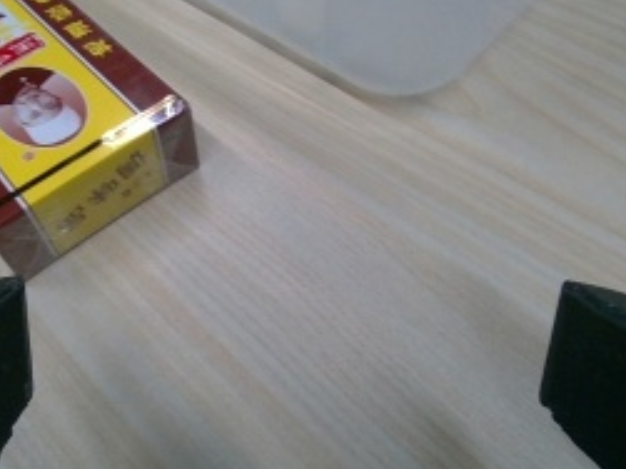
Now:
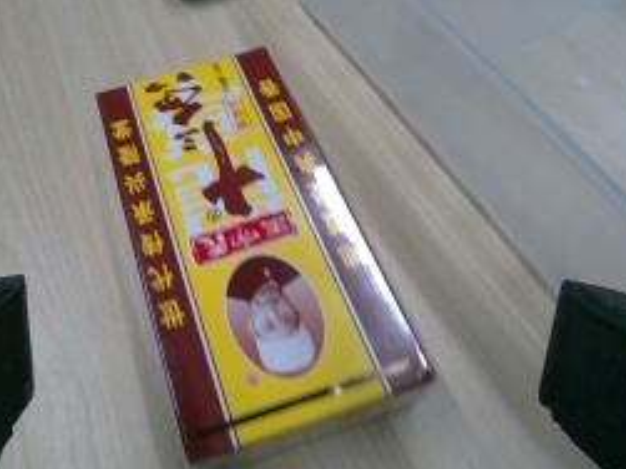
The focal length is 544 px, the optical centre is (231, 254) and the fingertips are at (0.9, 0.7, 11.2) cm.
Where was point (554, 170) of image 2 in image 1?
out of view
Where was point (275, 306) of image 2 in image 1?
[37, 99]
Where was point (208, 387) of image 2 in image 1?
out of view
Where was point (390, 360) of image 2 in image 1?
[149, 105]
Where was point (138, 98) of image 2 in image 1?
out of view
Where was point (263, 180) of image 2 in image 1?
[3, 18]
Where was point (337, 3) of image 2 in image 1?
out of view
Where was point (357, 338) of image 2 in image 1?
[116, 99]
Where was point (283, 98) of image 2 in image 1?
out of view
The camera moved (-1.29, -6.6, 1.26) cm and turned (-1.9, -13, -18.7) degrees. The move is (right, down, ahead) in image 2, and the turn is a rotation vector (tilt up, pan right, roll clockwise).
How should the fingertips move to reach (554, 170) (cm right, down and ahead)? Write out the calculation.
Same point in image 1: out of view, so can't triangulate
Depth by eye ≈ 12.2 cm
Right of the camera = (x - centre x) × depth / focal length = (554 - 231) × 12.2 / 544 = 7.2 cm
Down from the camera = (y - centre y) × depth / focal length = (170 - 254) × 12.2 / 544 = -1.9 cm
Offset = (right, down, depth) - fingertips = (7.2, -1.9, 12.2) - (0.9, 0.7, 11.2) = (6.3, -2.6, 1.0) cm
Between the fingers? no
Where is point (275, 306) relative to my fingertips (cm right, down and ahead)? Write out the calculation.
Same point in image 1: (37, 99)
Lens distortion: small
Without the rotation = (37, 99) rotated by (1.9, 13, 18.7) degrees = (224, 53)
Disparity in y = 53 - 306 = -253 px
Pixels from centre = 53 - 254 = -201 px
Depth = (focal length × move down - pixels from centre × move ahead) / disparity = (544 × (-6.6) - (-201) × 1.26) / (-253) = (-3590.4 - (-253.26)) / (-253) = -3337.14 / (-253) = 13.2 cm
Right of the camera = (x - centre x) × depth / focal length = (275 - 231) × 13.2 / 544 = 1.1 cm
Down from the camera = (y - centre y) × depth / focal length = (306 - 254) × 13.2 / 544 = 1.3 cm
Offset = (right, down, depth) - fingertips = (1.1, 1.3, 13.2) - (0.9, 0.7, 11.2) = (0.2, 0.6, 2.0) cm
Between the fingers? no
